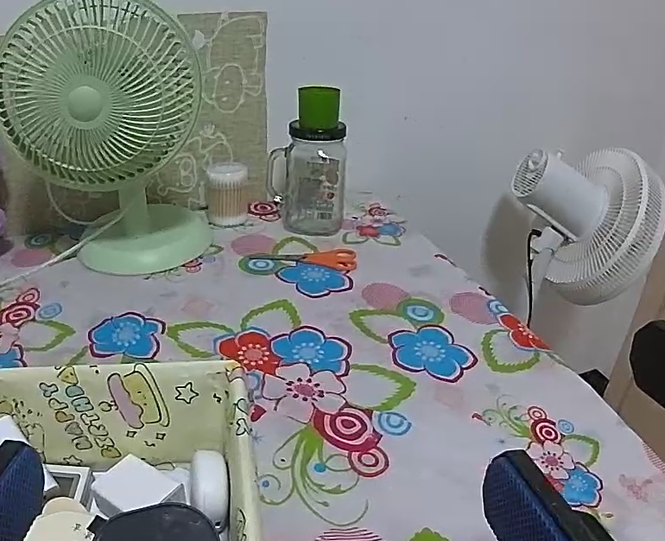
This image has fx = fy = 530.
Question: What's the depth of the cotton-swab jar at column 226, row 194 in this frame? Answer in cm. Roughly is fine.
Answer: Estimated at 70 centimetres.

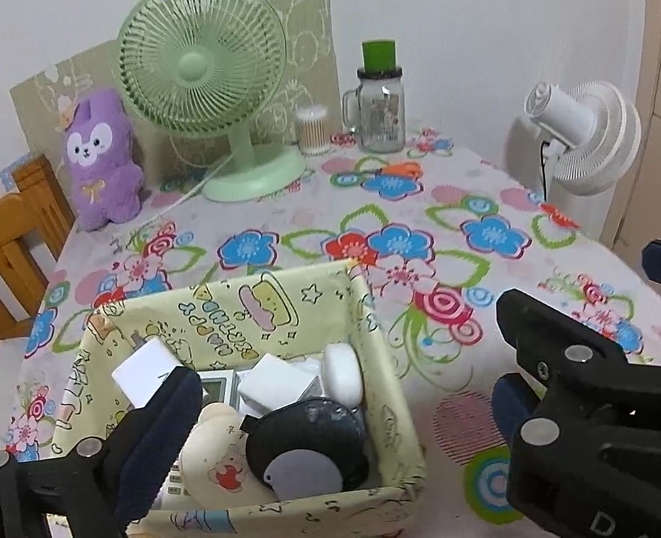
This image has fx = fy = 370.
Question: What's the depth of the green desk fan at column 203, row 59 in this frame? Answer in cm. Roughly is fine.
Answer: Estimated at 35 centimetres.

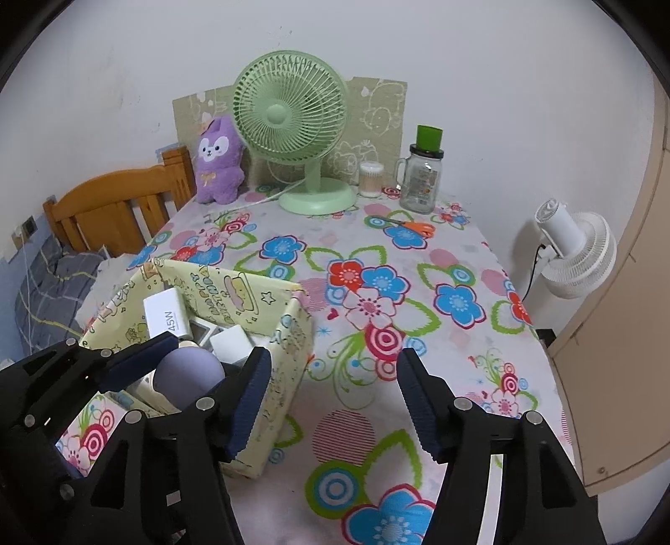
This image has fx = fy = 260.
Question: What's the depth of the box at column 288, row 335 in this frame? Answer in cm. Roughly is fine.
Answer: Estimated at 19 centimetres.

